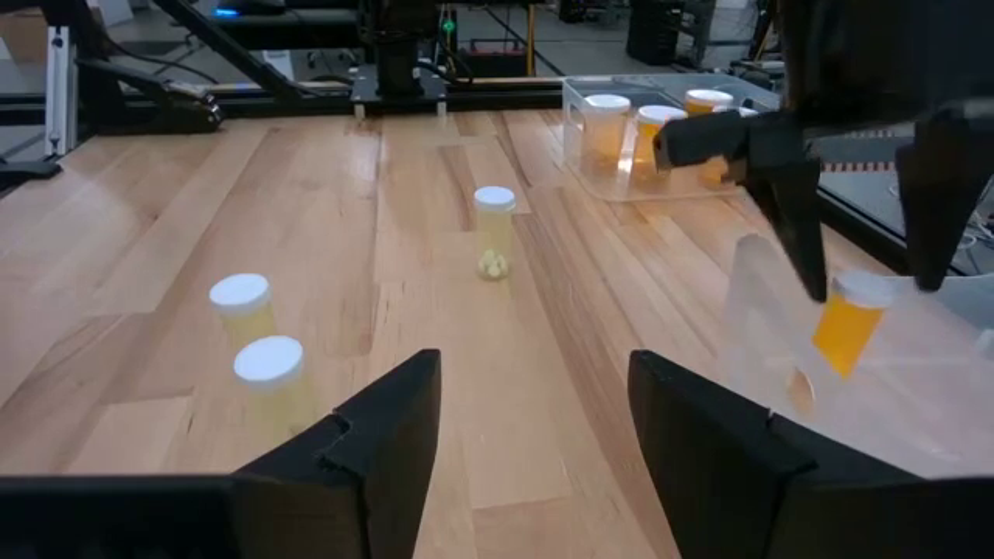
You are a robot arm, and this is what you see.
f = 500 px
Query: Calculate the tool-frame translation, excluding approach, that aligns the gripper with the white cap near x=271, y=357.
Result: The gripper should go 10.3cm to the left and 4.6cm down.
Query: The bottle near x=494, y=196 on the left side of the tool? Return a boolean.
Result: True
